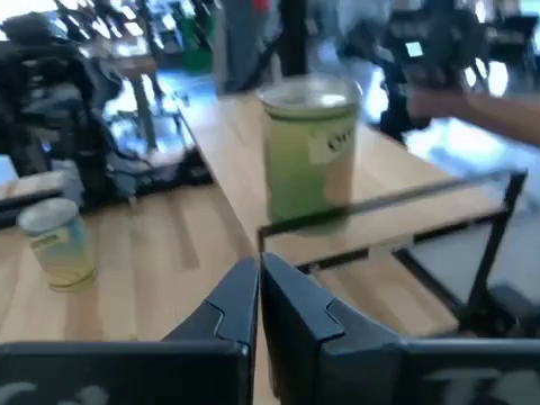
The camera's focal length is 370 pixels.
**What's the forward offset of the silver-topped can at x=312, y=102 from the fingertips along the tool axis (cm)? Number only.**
14.3

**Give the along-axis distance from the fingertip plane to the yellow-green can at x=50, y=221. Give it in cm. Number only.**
29.5

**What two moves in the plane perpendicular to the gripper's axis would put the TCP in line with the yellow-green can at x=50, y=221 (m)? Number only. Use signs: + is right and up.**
(-0.212, -0.105)

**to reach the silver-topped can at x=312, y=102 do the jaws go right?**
yes

